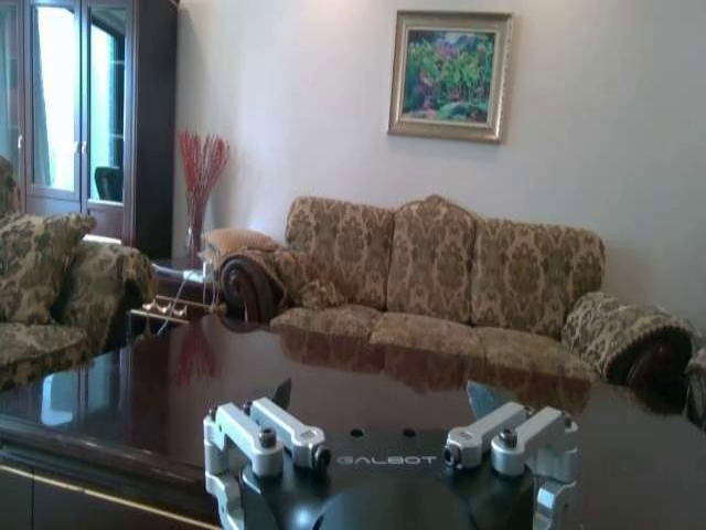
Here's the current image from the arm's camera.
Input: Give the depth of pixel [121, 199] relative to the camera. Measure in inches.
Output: 107.6
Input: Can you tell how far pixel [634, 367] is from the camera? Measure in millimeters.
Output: 1571
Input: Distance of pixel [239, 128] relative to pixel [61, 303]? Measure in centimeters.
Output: 175.7
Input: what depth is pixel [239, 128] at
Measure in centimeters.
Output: 290.5
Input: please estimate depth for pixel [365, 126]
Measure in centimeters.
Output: 270.4
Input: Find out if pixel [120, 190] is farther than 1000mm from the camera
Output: Yes.
